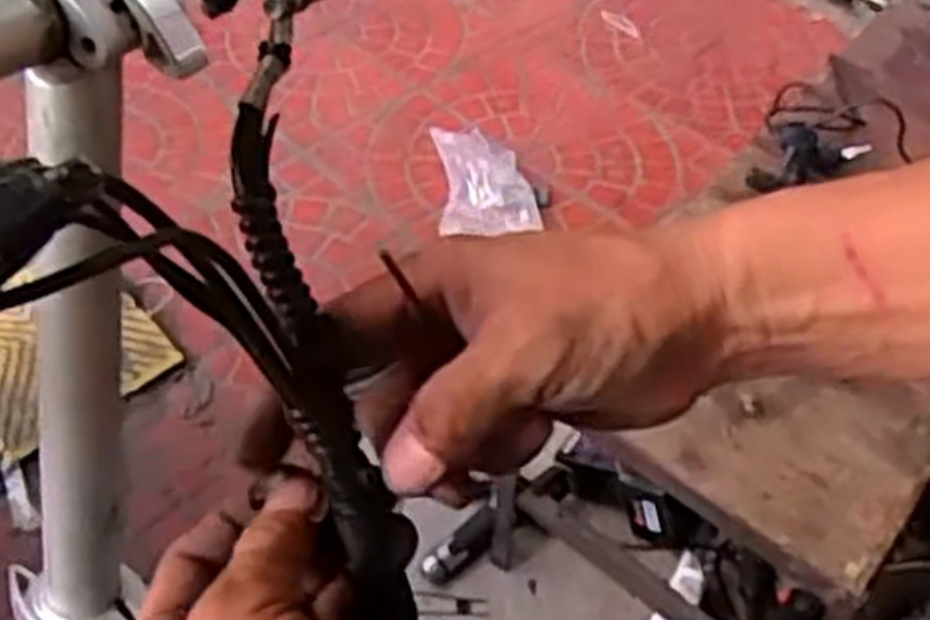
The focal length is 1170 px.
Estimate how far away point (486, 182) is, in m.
1.72
